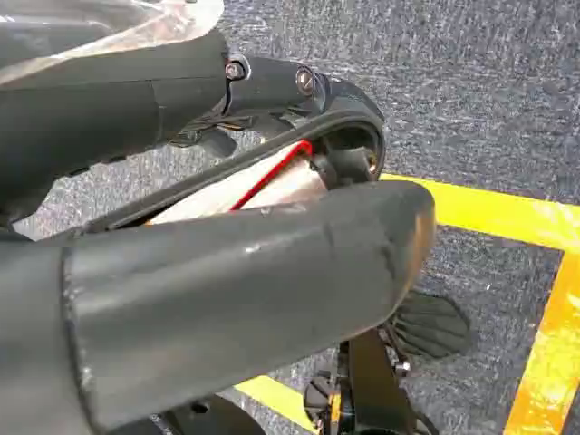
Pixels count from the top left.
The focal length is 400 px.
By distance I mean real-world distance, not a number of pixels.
* **spatial distance point 493,53 to point 572,47:** 91 millimeters
* **point 574,153 distance from point 561,151:** 14 millimeters
* **point 468,43 → point 439,92 length:** 77 millimeters
* **distance camera to point 460,160:** 589 millimeters
* **point 561,151 depth value:** 532 millimeters
